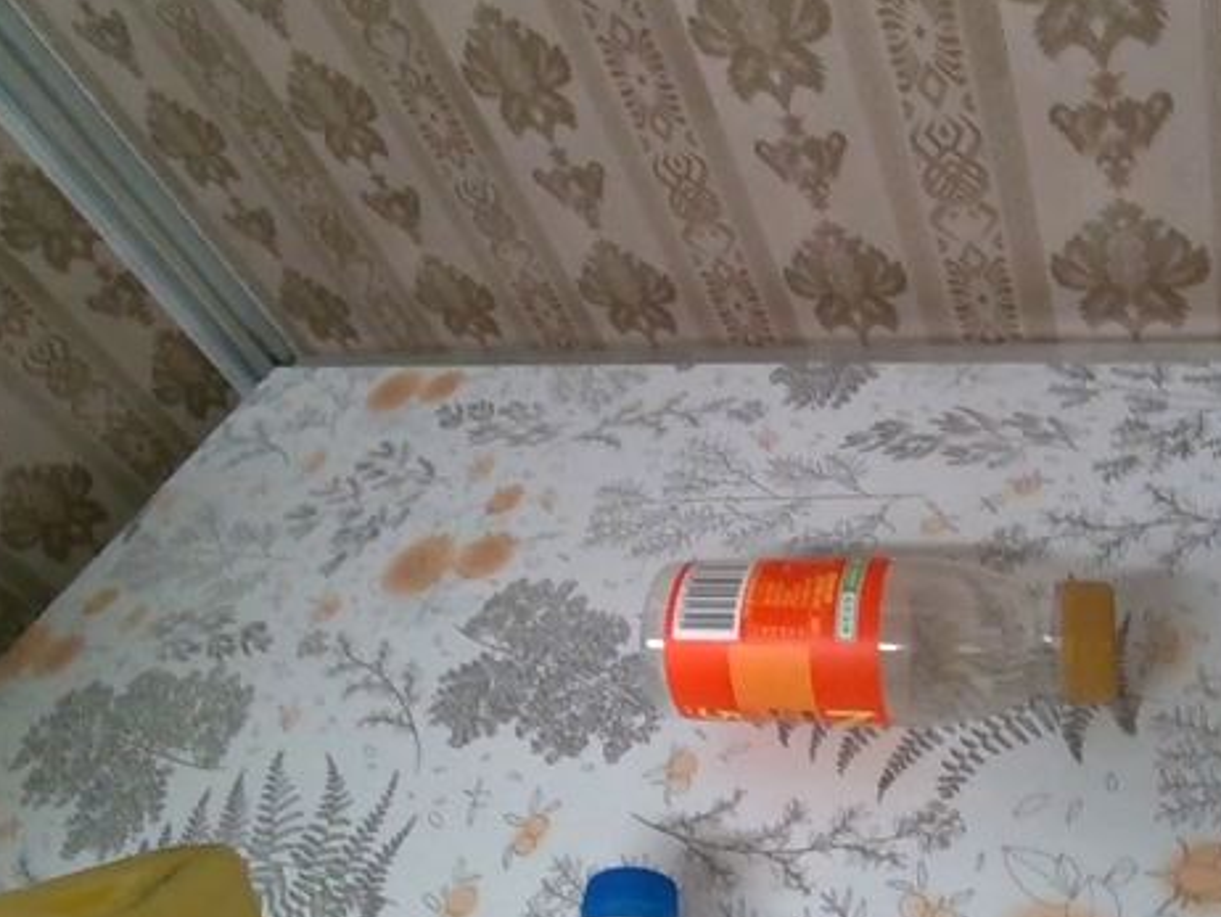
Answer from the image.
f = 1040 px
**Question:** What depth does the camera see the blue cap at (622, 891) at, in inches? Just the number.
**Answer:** 12.2

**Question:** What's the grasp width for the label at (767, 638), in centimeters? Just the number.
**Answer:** 7.1

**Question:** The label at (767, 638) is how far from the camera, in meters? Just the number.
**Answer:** 0.346

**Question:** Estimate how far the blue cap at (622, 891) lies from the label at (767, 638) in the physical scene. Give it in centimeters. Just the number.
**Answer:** 9.1

